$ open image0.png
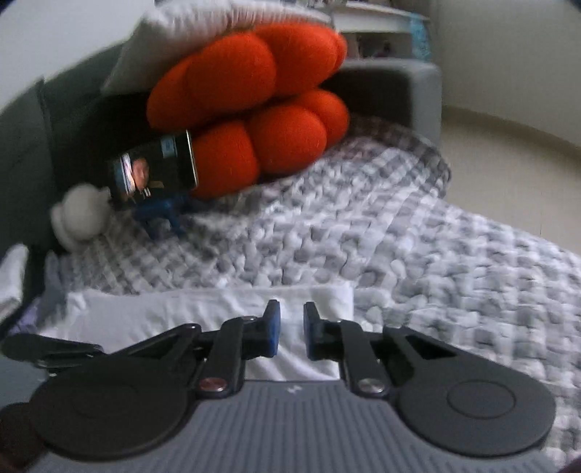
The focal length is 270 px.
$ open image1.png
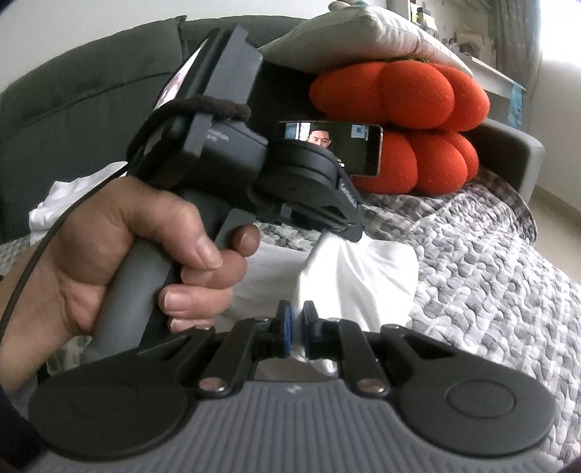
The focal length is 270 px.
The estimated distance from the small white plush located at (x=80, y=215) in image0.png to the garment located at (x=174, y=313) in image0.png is 36.0 cm.
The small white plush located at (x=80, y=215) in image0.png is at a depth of 39.3 cm.
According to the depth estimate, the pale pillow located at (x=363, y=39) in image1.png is 33.2 cm from the camera.
